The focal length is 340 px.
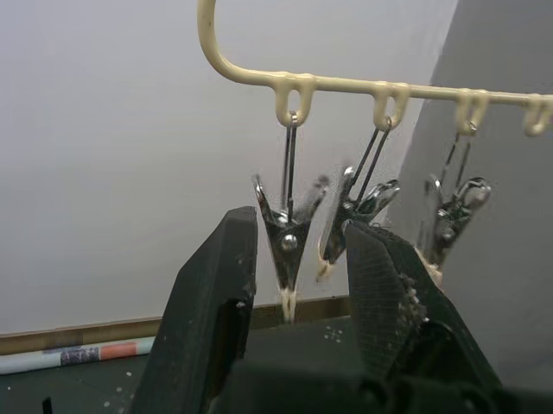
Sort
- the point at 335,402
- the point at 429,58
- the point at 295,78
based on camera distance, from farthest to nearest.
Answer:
the point at 429,58
the point at 295,78
the point at 335,402

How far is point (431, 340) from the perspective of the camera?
0.208 feet

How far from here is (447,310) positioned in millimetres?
65

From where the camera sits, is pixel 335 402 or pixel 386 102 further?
pixel 386 102

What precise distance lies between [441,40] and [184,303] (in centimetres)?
102.9

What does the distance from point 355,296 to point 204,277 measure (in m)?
0.042

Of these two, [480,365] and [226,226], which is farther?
[226,226]

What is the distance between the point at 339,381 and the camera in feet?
0.154

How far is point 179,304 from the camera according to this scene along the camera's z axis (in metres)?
0.065

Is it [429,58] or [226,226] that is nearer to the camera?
[226,226]

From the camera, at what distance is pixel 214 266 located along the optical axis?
7.0 centimetres

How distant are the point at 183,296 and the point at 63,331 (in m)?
1.037

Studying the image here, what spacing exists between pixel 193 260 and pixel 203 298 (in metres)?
0.015

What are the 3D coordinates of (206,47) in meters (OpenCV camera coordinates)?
(-0.028, -0.066, 0.139)

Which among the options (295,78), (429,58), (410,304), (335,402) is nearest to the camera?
(335,402)

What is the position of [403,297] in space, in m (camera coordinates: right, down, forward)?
(0.026, 0.018, 0.068)

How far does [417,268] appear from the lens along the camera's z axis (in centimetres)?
7.3

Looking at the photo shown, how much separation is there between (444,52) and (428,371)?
3.121 ft

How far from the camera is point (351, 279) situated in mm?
95

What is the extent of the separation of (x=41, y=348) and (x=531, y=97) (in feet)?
3.719

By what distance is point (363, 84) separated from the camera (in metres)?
0.166

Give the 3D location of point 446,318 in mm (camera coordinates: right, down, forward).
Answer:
(32, 21, 64)

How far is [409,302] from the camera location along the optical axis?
6.6 cm
